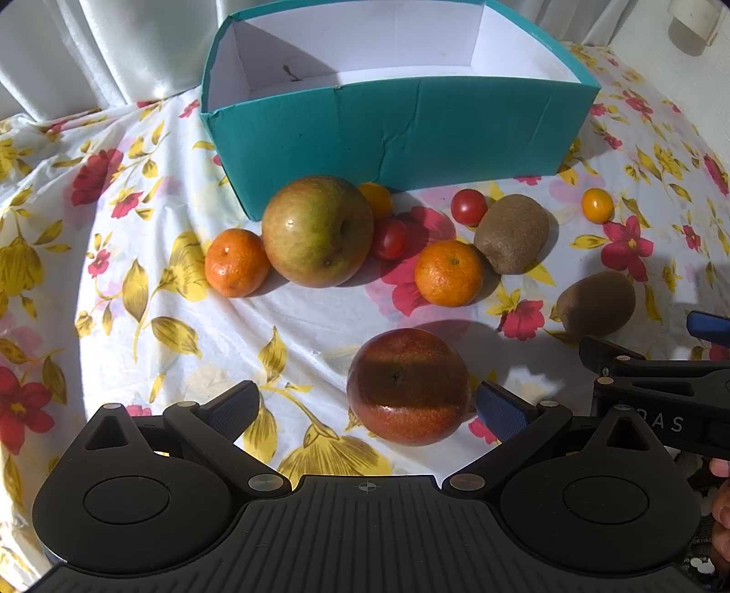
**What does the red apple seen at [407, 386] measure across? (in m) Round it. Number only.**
0.06

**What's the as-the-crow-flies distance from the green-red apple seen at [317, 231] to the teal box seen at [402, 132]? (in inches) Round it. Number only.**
4

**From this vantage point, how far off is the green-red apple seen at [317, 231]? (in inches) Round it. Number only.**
7

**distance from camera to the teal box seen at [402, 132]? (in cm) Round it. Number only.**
20

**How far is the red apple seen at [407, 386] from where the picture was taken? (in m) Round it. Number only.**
0.16

